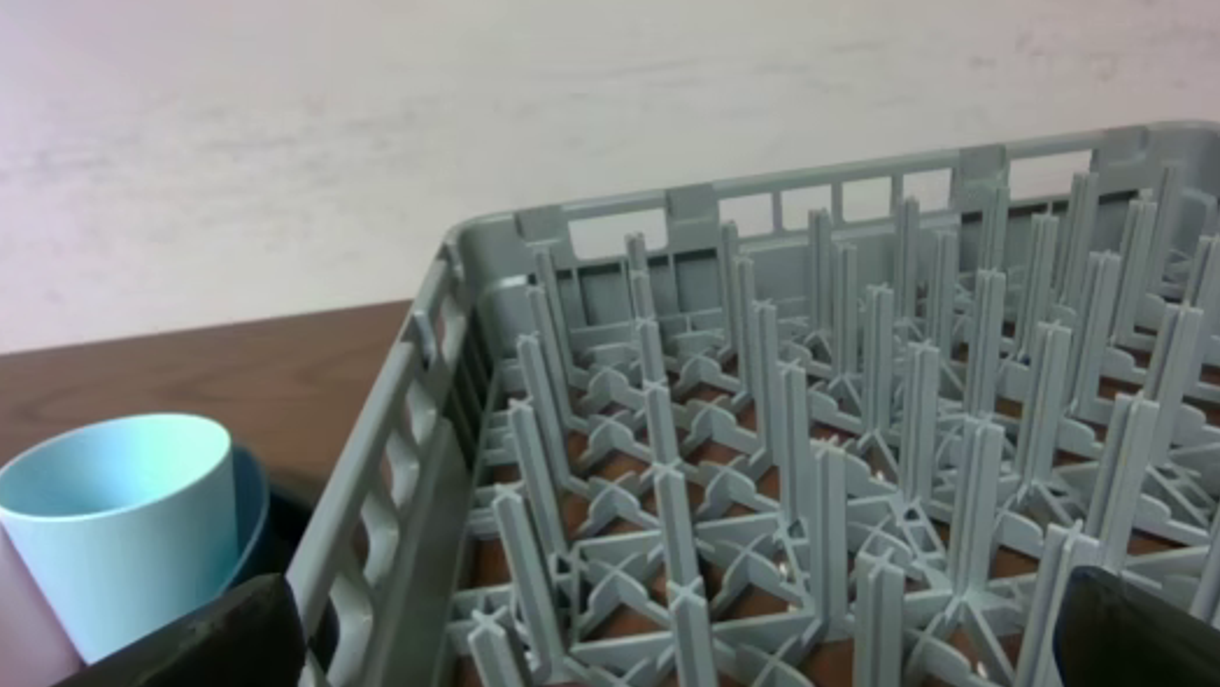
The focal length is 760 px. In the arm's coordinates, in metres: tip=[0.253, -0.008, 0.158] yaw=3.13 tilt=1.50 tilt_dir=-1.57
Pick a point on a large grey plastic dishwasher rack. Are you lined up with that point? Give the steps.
Large grey plastic dishwasher rack: at (755, 452)
Spot straight below the gripper: below the image
Gap right in the image ~ 0.019 m
Gap up in the image ~ 0.242 m
Image right, in the arm's axes = (cos(yaw), sin(yaw)) = (cos(3.13), sin(3.13)) = (-1.000, 0.012)
Image up, in the arm's axes = (-sin(yaw), cos(yaw)) = (-0.012, -1.000)
Move = gap right * image right + gap up * image up = 0.019 * (-1.000, 0.012) + 0.242 * (-0.012, -1.000) = (-0.022, -0.242) m
Target = tip + move = (0.253, -0.008) + (-0.022, -0.242) = (0.231, -0.250) m
Length of the move = sqrt((-0.022)**2 + (-0.242)**2) = 0.243 m
Lined up (within 0.02 m)? 0.243 >= 0.02, so no
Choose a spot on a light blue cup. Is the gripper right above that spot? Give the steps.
Light blue cup: at (133, 469)
Spot straight below the gripper: below the image
Gap right in the image ~ -0.237 m
Gap up in the image ~ 0.182 m
Image right, in the arm's axes = (cos(yaw), sin(yaw)) = (cos(3.13), sin(3.13)) = (-1.000, 0.012)
Image up, in the arm's axes = (-sin(yaw), cos(yaw)) = (-0.012, -1.000)
Move = gap right * image right + gap up * image up = -0.237 * (-1.000, 0.012) + 0.182 * (-0.012, -1.000) = (0.235, -0.185) m
Target = tip + move = (0.253, -0.008) + (0.235, -0.185) = (0.488, -0.193) m
Length of the move = sqrt(0.235**2 + (-0.185)**2) = 0.299 m
Lined up (within 0.02 m)? 0.299 >= 0.02, so no
